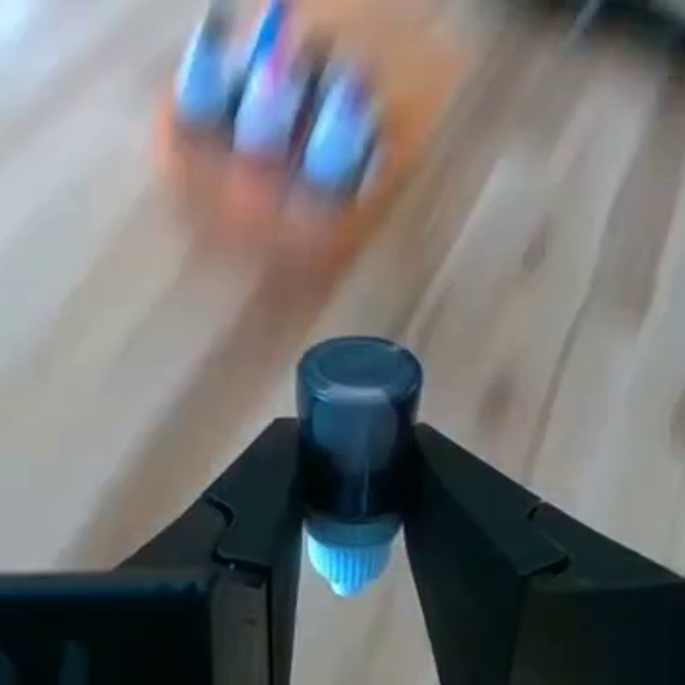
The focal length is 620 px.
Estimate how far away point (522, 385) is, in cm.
35.0
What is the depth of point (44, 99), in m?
0.380
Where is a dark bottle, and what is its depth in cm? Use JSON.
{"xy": [358, 442], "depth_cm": 8.8}
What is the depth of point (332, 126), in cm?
31.1
